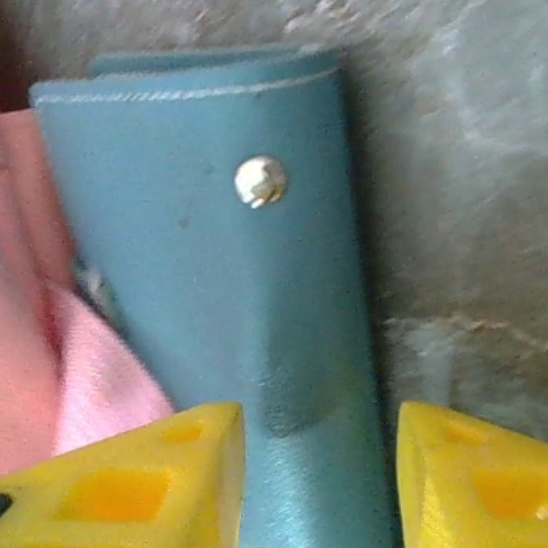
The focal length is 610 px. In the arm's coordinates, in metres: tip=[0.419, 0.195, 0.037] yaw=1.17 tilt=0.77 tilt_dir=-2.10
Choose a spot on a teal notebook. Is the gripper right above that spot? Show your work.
Teal notebook: at (221, 237)
Spot straight below the gripper: (323, 430)
Offset right in the picture ~ -0.014 m
Offset up in the picture ~ 0.030 m
Picture right, in the arm's axes = (cos(yaw), sin(yaw)) = (cos(1.17), sin(1.17)) = (0.390, 0.921)
Picture up, in the arm's axes = (-sin(yaw), cos(yaw)) = (-0.921, 0.390)
Move = offset right * picture right + offset up * picture up = -0.014 * (0.390, 0.921) + 0.030 * (-0.921, 0.390) = (-0.033, -0.001) m
Target = tip + move = (0.419, 0.195) + (-0.033, -0.001) = (0.386, 0.194) m
Length of the move = sqrt((-0.033)**2 + (-0.001)**2) = 0.033 m
Lined up (within 0.02 m)? 0.033 >= 0.02, so no
